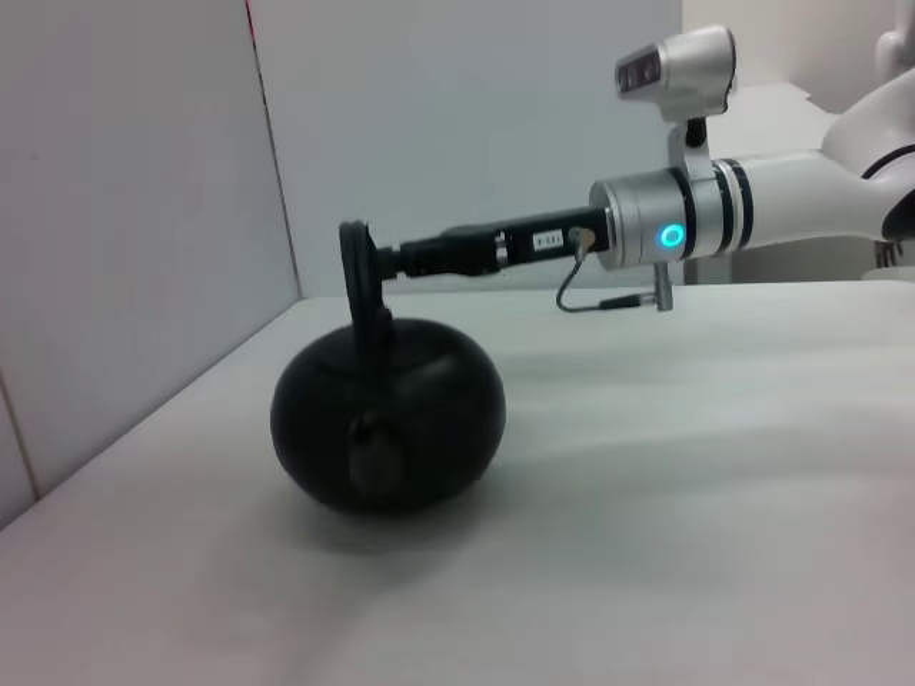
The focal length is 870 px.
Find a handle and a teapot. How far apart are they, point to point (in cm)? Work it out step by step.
Handle: at (365, 293), depth: about 45.8 cm
Teapot: at (389, 415), depth: about 43.1 cm
Difference across the image: about 6.4 cm
Depth difference = 45.8 - 43.1 = 2.7 cm
Distance = sqrt(difference across the image^2 + depth difference^2) = sqrt(6.4^2 + 2.7^2) = 6.9 cm
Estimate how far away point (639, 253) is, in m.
0.482
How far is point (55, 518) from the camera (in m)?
0.543
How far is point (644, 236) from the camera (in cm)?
47.5
